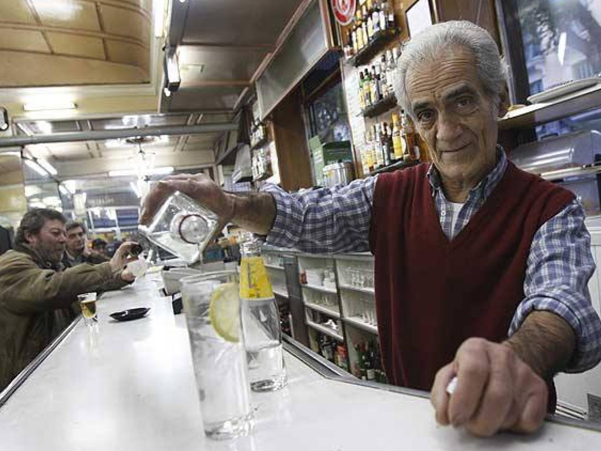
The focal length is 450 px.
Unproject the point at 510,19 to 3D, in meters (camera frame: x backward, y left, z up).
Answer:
(-2.48, -1.15, 1.13)

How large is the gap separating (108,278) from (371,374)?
2.00 m

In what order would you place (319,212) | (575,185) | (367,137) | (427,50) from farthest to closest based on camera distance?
(367,137), (575,185), (319,212), (427,50)

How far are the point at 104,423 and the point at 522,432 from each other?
0.68 meters

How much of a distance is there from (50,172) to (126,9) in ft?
17.8

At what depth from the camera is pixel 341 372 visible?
36.2 inches

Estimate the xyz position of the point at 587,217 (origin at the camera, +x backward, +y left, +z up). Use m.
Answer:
(-1.95, -1.23, 0.03)

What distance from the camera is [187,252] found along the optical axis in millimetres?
1309

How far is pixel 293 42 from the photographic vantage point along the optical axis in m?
4.07

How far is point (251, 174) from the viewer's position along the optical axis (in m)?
6.67

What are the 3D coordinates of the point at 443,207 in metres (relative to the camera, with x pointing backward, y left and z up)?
(-1.23, -0.39, 0.05)

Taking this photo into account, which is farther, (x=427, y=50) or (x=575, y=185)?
(x=575, y=185)

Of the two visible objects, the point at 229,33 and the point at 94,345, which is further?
the point at 229,33

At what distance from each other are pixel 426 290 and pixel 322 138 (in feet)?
12.6

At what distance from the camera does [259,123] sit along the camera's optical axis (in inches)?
219

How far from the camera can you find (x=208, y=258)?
3.87m

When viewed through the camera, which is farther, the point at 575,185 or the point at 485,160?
the point at 575,185

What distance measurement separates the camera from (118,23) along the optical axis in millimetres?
5080

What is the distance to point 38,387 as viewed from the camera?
44.0 inches

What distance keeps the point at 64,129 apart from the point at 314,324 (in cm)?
542

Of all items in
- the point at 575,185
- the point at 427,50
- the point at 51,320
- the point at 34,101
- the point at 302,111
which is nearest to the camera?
the point at 427,50

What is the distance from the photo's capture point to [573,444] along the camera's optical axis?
1.73ft

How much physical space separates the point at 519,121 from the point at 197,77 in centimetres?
345
